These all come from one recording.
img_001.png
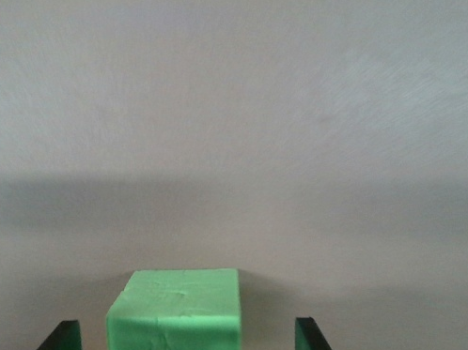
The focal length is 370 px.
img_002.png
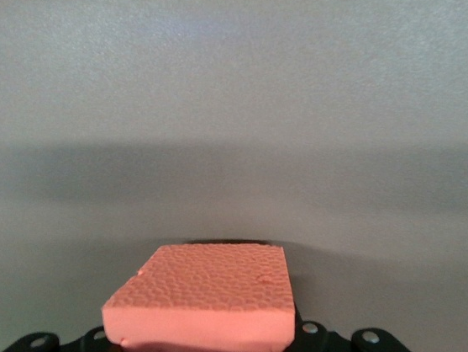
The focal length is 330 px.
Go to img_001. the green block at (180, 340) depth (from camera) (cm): 14.4
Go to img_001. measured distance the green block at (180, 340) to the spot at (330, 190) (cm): 11.3
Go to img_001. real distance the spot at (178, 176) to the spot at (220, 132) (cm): 3.4
